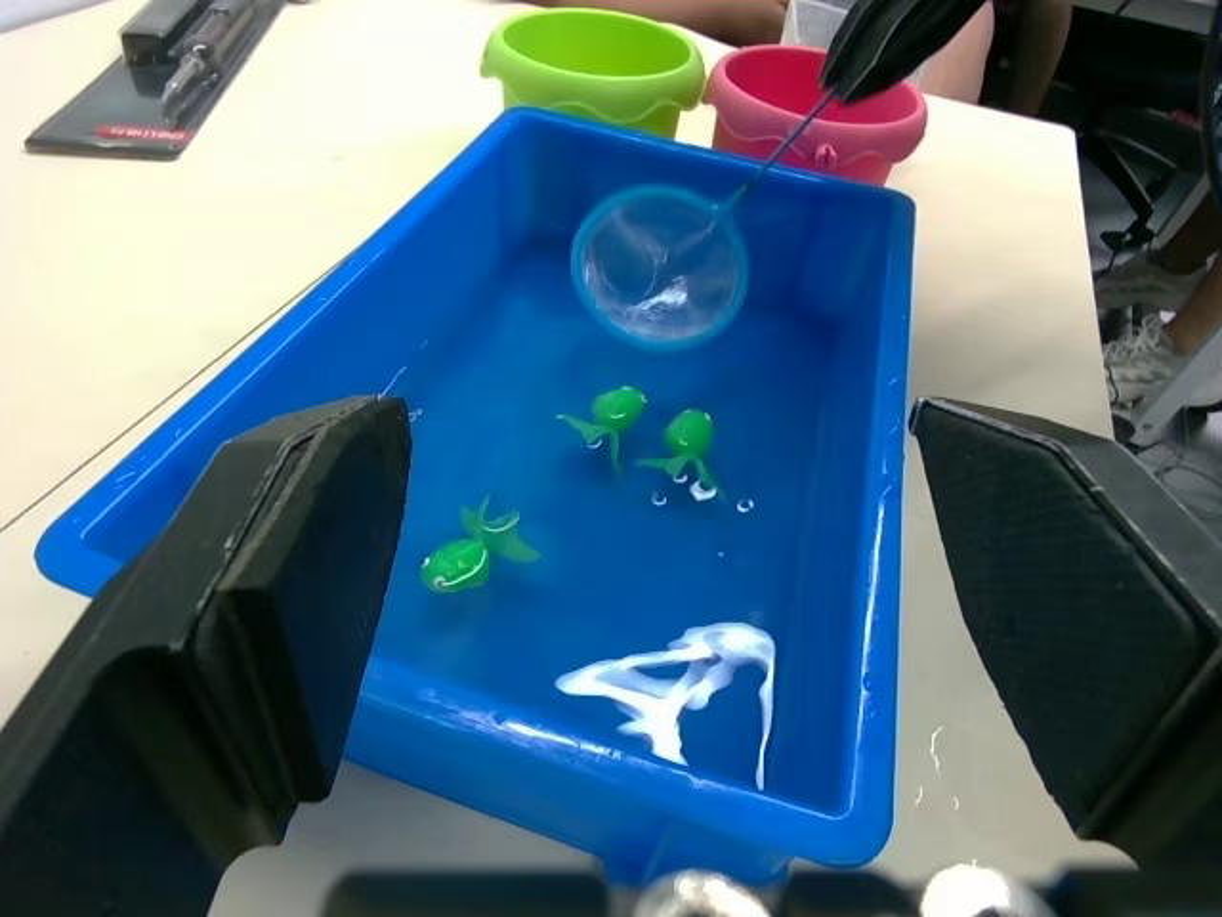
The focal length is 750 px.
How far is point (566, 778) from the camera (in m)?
0.152
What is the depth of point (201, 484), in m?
0.067
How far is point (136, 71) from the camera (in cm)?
52.3
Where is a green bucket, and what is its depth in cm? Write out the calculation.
Location: (583, 81)
Opposite edges: (487, 44), (703, 86)
Size in pixels = sqrt((703 - 487)**2 + (86 - 44)**2) = 220 px
Physical size ~ 11.1 cm
Depth = focal length * physical size / size in pixels = 750 * 11.1 / 220 = 37.8 cm
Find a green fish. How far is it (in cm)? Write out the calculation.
Location: (461, 564)
Opposite edges: (421, 569), (517, 526)
Size in pixels = sqrt((517 - 421)**2 + (569 - 526)**2) = 105 px
Physical size ~ 3.6 cm
Depth = focal length * physical size / size in pixels = 750 * 3.6 / 105 = 25.7 cm
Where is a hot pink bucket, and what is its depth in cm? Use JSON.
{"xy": [829, 144], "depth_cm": 34.2}
